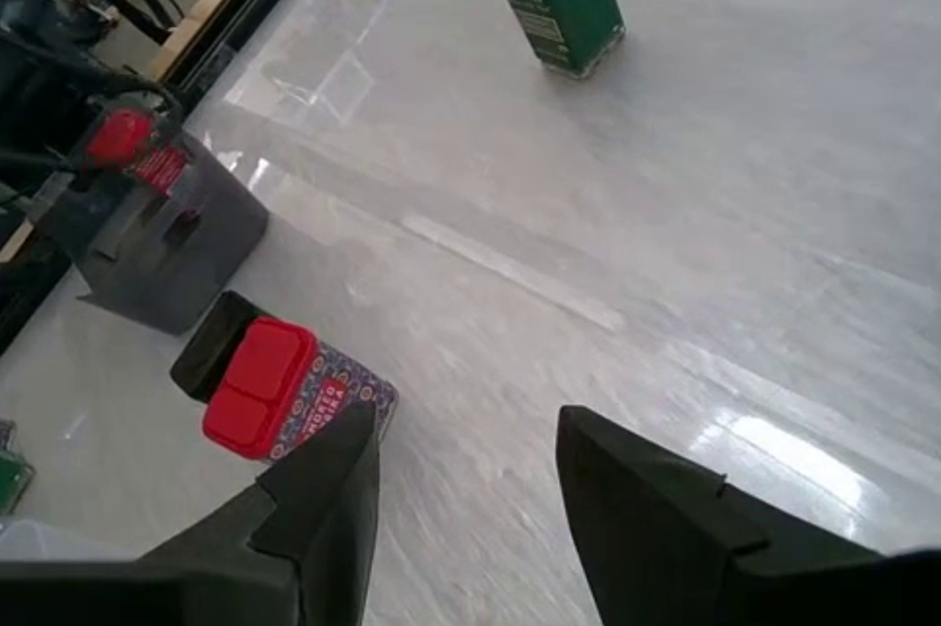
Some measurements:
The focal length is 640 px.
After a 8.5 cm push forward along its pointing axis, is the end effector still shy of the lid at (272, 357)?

Yep.

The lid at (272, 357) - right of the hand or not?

Nope.

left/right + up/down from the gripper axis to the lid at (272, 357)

Left: 7.8 cm, down: 6.8 cm.

